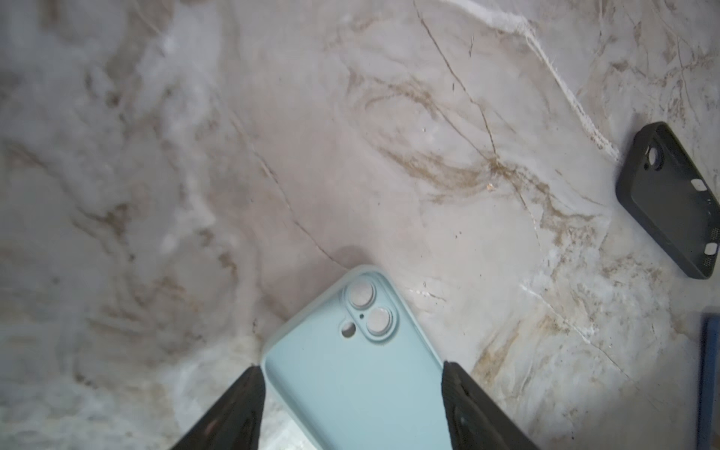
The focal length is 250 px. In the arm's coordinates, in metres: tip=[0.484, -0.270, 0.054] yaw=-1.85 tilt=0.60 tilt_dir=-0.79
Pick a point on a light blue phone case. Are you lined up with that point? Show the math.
Light blue phone case: pixel (356, 386)
Where the gripper would land if lowered vertically: (327, 345)
Gap right in the image ≈ 0.017 m
Gap up in the image ≈ -0.023 m
Image right, in the arm's axes = (cos(yaw), sin(yaw)) = (cos(-1.85), sin(-1.85)) = (-0.276, -0.961)
Image up, in the arm's axes = (-sin(yaw), cos(yaw)) = (0.961, -0.276)
Move = gap right · image right + gap up · image up = 0.017 · (-0.276, -0.961) + (-0.023) · (0.961, -0.276) = (-0.027, -0.010) m
Target = tip + move = (0.484, -0.270) + (-0.027, -0.010) = (0.457, -0.280) m
Length of the move = √((-0.027)² + (-0.010)²) = 0.029 m
Lined up (within 0.02 m)? 0.029 ≥ 0.02, so no
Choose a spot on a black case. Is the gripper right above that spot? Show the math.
Black case: pixel (641, 191)
Where the gripper would land if lowered vertically: (327, 345)
Gap right in the image ≈ 0.266 m
Gap up in the image ≈ 0.091 m
Image right, in the arm's axes = (cos(yaw), sin(yaw)) = (cos(-1.85), sin(-1.85)) = (-0.276, -0.961)
Image up, in the arm's axes = (-sin(yaw), cos(yaw)) = (0.961, -0.276)
Move = gap right · image right + gap up · image up = 0.266 · (-0.276, -0.961) + 0.091 · (0.961, -0.276) = (0.014, -0.281) m
Target = tip + move = (0.484, -0.270) + (0.014, -0.281) = (0.498, -0.551) m
Length of the move = √(0.014² + (-0.281)²) = 0.281 m
Lined up (within 0.02 m)? 0.281 ≥ 0.02, so no
